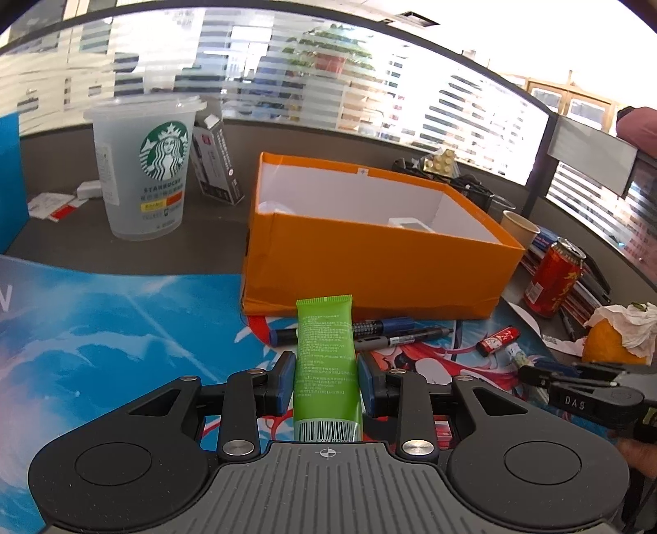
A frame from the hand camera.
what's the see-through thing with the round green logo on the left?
it's a plastic starbucks cup.
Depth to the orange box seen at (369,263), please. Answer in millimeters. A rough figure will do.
about 260 mm
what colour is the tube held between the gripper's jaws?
bright green
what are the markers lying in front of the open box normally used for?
they're used for writing or drawing.
